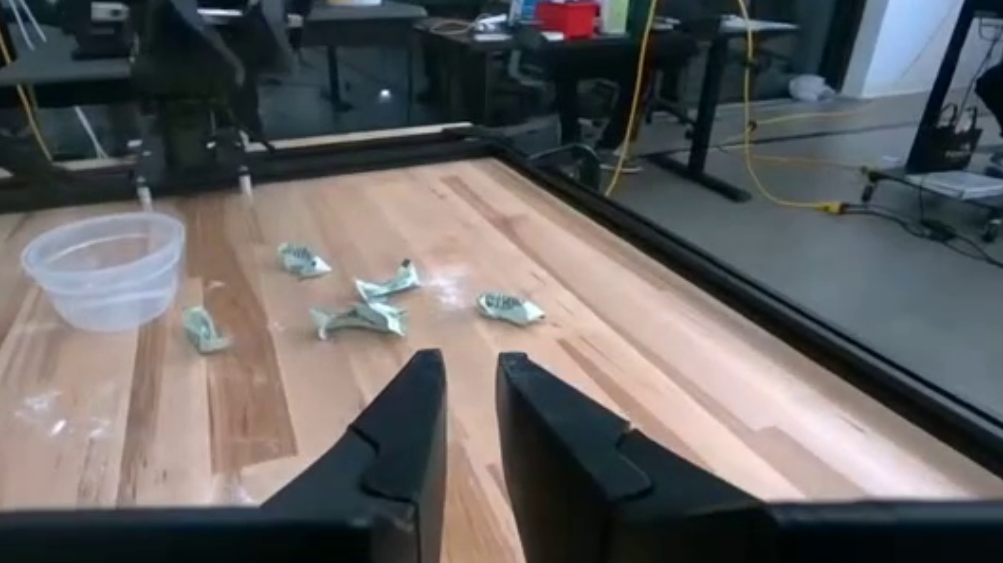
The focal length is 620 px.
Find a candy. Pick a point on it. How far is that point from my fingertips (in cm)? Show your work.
Where the fingertips would meet: at (477, 375), depth: about 10.9 cm
Candy: at (499, 306), depth: about 43.7 cm
Forward = object depth - fingertip depth = 43.7 - 10.9 = 32.8 cm
Right of the fingertips: about 4.7 cm
Down from the fingertips: about 0.7 cm
Straight-line distance = sqrt(forward^2 + right^2 + down^2) = sqrt(32.8^2 + 4.7^2 + 0.7^2) = 33.1 cm
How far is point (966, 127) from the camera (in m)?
2.867
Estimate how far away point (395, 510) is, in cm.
5.6
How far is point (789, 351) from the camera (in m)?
0.394
